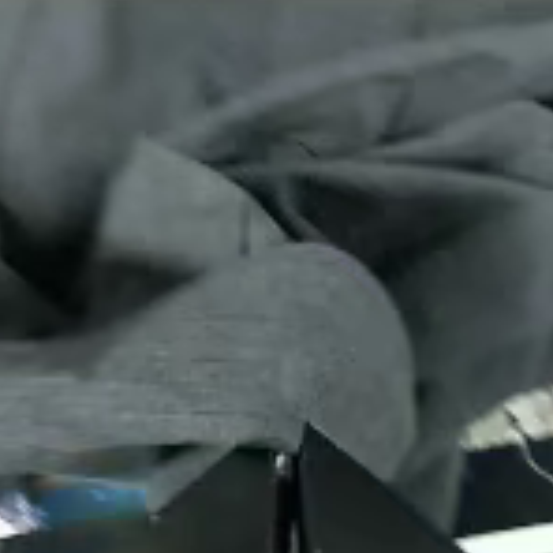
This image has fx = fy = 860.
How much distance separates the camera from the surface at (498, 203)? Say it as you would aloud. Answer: Twenty-seven centimetres.
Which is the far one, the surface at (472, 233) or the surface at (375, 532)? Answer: The surface at (472, 233).
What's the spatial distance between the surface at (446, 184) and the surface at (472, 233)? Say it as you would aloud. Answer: Two centimetres.
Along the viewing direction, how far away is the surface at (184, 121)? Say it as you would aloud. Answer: Twenty-seven centimetres.
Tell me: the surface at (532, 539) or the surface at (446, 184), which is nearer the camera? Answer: The surface at (446, 184).
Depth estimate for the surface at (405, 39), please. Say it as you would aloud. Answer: Twenty-eight centimetres.
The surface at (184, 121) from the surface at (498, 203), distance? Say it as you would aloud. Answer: Ten centimetres.
